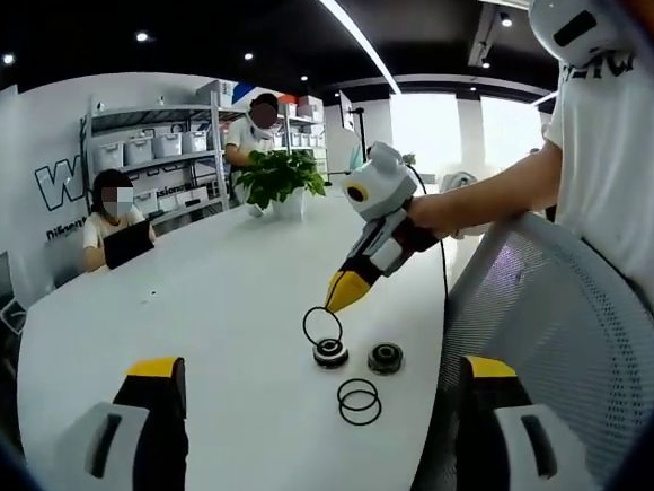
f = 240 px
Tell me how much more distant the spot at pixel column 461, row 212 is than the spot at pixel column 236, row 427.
About 0.089 m
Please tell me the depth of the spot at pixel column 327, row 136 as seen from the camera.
About 5.602 m
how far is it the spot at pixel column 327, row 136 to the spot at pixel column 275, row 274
About 5.833 m
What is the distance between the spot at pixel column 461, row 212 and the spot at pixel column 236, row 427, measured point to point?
About 0.364 m
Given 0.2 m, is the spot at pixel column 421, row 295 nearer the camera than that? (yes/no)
No
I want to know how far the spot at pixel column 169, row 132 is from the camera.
About 2.252 m
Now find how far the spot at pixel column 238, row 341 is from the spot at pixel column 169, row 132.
About 3.094 m
